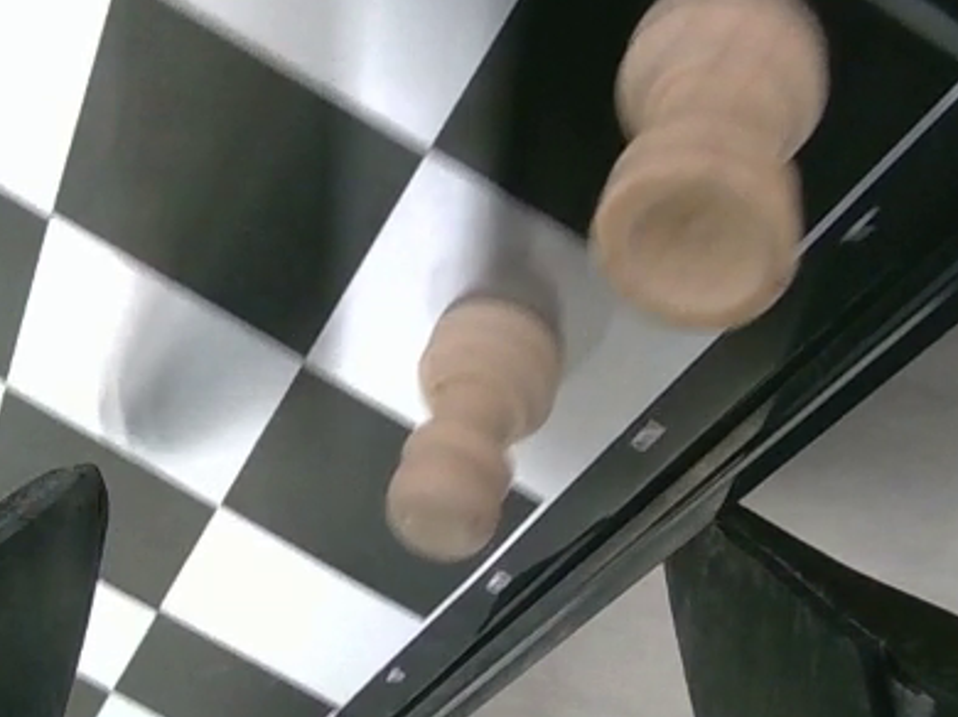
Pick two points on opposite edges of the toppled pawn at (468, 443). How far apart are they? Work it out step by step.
Physical size ≈ 3.1 cm
Endpoints: (435, 561), (509, 304)
Apparent size = √((509 - 435)² + (561 - 304)²) = 267 px
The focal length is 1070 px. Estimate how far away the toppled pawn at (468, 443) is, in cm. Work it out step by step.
Distance from the camera = focal length · physical size / apparent size = 1070 · 3.1 / 267 = 12.4 cm
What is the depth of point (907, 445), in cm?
13.8
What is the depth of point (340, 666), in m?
0.189
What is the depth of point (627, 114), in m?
0.104
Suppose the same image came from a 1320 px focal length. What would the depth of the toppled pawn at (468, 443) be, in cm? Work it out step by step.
Distance from the camera = focal length · physical size / apparent size = 1320 · 3.1 / 267 = 15.3 cm
